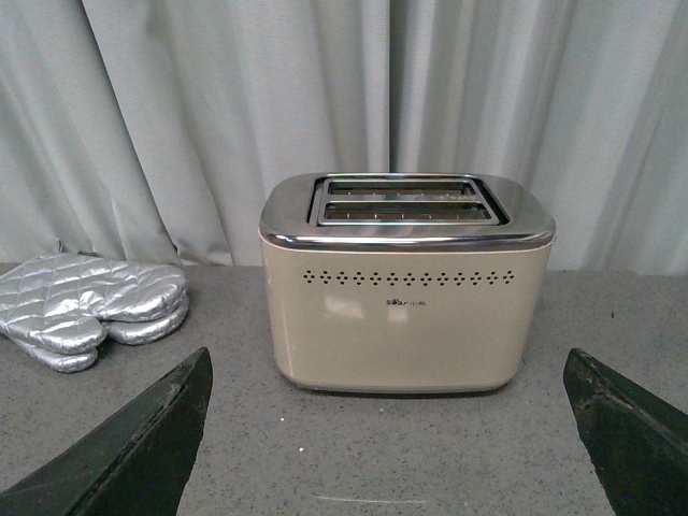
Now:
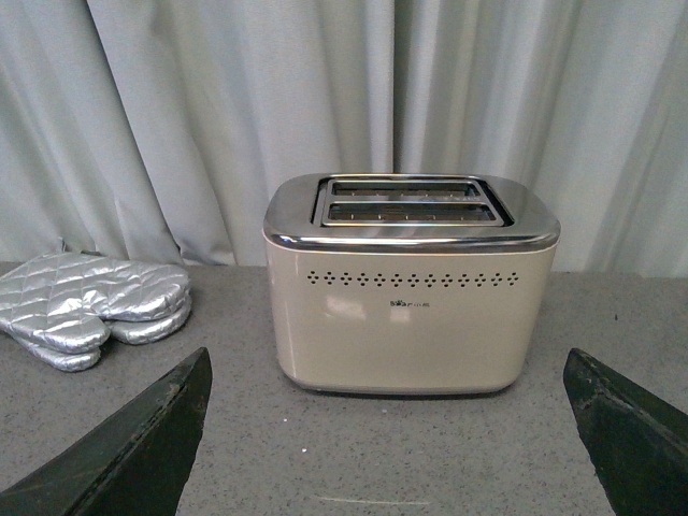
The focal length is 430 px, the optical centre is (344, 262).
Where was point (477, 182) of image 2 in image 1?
[473, 180]
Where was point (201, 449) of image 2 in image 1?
[200, 449]
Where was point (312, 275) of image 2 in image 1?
[308, 274]
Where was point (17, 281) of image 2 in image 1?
[14, 282]
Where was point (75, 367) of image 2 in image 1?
[72, 367]
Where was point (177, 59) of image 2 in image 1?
[173, 60]
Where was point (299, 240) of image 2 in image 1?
[295, 239]
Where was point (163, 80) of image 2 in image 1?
[159, 80]
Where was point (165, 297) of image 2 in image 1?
[161, 297]
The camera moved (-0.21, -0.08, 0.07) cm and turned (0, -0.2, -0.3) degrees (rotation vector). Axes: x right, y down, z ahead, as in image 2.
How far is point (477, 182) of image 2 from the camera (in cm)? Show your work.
Same point in image 1: (473, 180)
Lens distortion: small
With the camera's turn undone = (473, 180) rotated by (0, 0.2, 0.3) degrees = (475, 181)
Parallax in x = 475 - 477 = -2 px, too small to triangulate
Estimated depth ≈ 45.0 cm
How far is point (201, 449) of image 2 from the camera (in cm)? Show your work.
Same point in image 1: (200, 449)
Lens distortion: small
With the camera's turn undone = (200, 449) rotated by (0, 0.2, 0.3) degrees = (201, 448)
Parallax in y = 448 - 449 = -1 px, too small to triangulate
Estimated depth ≈ 37.4 cm
